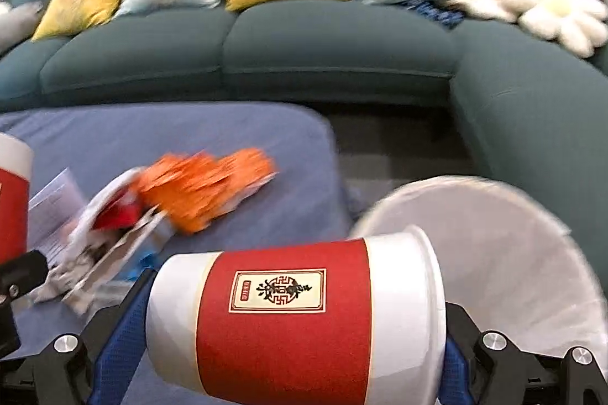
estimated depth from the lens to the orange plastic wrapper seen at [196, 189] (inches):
14.2
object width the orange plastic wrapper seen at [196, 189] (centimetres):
7.5
